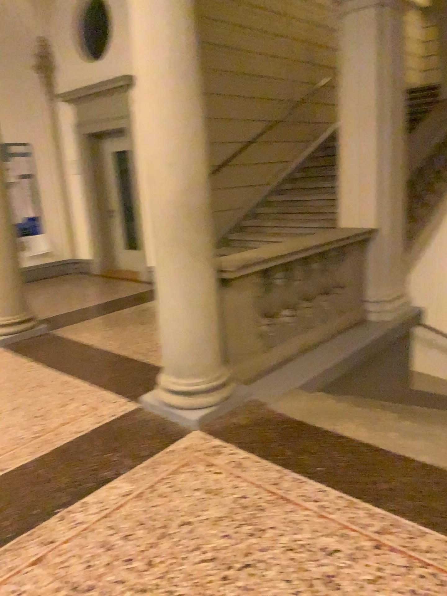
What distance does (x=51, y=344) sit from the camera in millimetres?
4629

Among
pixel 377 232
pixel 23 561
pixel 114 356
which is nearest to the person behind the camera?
pixel 23 561

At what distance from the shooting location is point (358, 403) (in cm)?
315

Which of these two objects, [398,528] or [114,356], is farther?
[114,356]

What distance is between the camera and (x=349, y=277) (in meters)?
4.72

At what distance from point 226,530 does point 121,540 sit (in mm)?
442

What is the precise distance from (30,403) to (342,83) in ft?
12.3

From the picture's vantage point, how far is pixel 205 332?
318 cm

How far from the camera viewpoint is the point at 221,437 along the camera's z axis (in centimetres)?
282

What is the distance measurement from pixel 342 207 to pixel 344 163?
0.41m

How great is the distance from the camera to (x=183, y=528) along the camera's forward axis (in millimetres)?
2111

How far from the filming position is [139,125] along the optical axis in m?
2.71

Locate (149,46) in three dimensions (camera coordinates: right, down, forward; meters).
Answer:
(-0.39, -1.30, 2.63)

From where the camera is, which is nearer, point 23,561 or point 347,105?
point 23,561

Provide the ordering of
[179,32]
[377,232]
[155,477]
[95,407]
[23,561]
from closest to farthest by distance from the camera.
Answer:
1. [23,561]
2. [155,477]
3. [179,32]
4. [95,407]
5. [377,232]

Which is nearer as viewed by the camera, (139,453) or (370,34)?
(139,453)

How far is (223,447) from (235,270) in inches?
48.4

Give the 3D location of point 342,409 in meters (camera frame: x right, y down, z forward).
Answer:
(0.73, 0.72, 3.01)

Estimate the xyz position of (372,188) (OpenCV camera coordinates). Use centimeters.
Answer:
(138, -95, 455)

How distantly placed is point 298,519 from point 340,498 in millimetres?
237

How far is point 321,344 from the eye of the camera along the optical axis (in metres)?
4.24

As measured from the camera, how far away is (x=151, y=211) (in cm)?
283

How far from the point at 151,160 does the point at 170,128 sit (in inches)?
8.1
